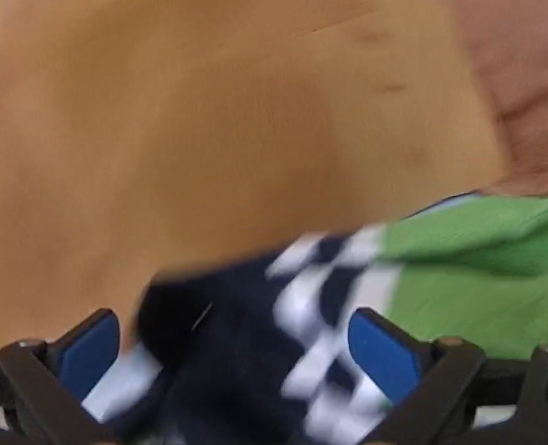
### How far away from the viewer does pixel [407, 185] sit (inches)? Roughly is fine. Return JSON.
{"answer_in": 19}

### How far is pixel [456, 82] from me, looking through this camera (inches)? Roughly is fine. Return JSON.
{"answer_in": 18}

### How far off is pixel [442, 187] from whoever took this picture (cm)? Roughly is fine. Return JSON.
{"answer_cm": 49}

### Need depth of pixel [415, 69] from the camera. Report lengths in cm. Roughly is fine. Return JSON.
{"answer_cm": 44}

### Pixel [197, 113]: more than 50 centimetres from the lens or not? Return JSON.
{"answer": false}

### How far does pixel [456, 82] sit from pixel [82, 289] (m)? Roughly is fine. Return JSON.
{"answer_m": 0.44}

